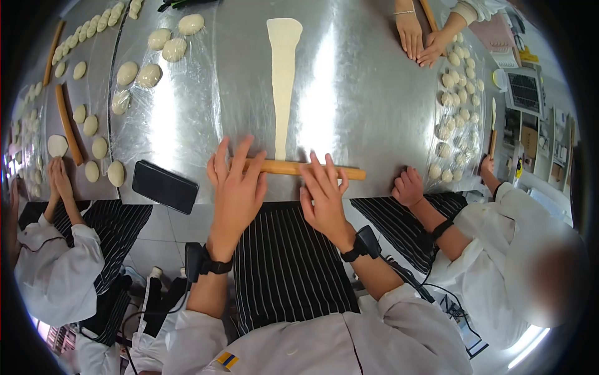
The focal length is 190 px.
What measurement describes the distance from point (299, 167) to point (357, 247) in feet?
0.688

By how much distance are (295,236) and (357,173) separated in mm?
362

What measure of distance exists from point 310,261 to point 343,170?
33.0cm

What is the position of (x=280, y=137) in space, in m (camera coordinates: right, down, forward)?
(-0.029, -0.106, 0.378)

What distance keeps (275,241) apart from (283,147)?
39.0 cm

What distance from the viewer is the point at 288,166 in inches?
14.92

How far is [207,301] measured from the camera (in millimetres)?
304

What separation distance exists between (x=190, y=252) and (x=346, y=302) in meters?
0.433

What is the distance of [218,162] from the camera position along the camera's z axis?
309mm

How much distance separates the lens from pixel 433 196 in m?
0.663

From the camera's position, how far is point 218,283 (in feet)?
1.059

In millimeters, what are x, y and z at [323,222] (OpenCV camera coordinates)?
(59, 67, 380)

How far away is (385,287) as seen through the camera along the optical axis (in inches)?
14.40

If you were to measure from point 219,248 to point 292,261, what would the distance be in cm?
31.7

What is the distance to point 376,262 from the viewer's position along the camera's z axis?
0.382 metres

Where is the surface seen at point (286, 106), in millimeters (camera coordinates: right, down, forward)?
(-15, -163, 353)

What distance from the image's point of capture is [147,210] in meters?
0.773

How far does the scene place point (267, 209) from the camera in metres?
0.829
